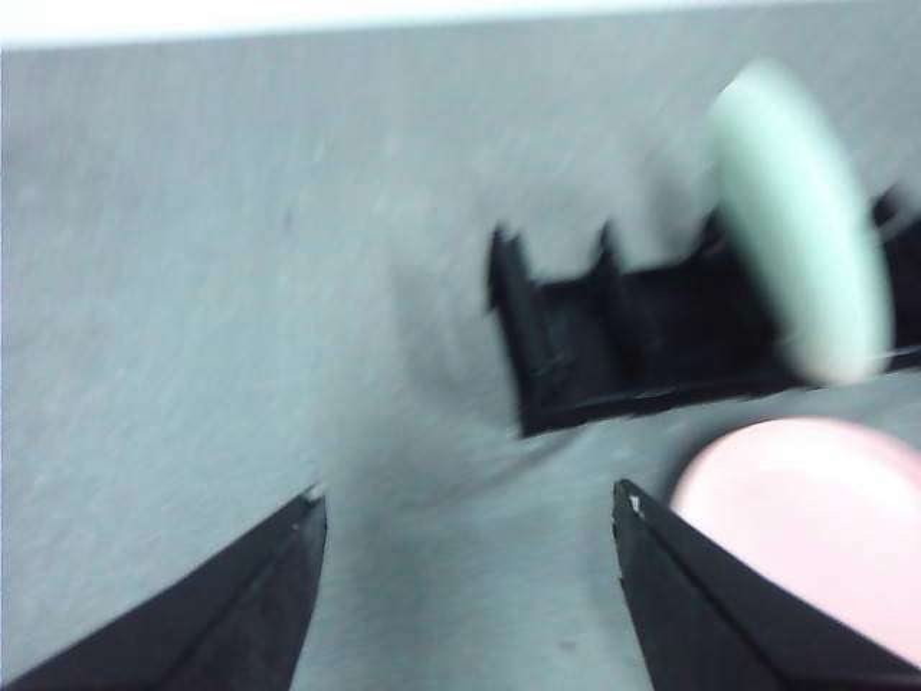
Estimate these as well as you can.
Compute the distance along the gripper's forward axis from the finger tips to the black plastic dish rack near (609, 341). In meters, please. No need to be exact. Approx. 0.33 m
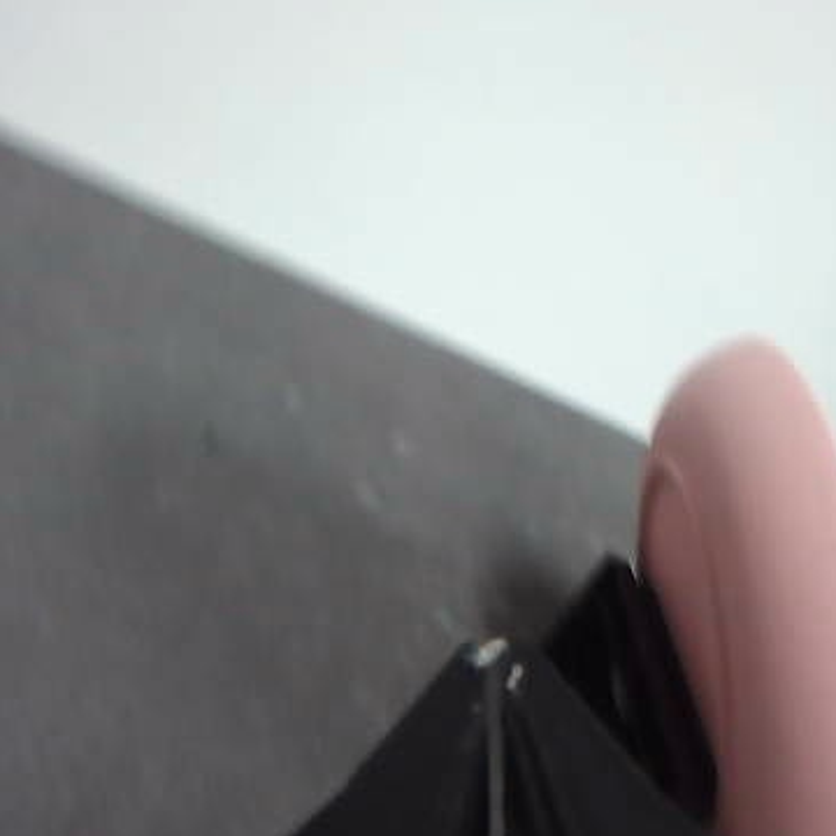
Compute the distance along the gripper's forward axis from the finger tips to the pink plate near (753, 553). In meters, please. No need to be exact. Approx. 0.14 m
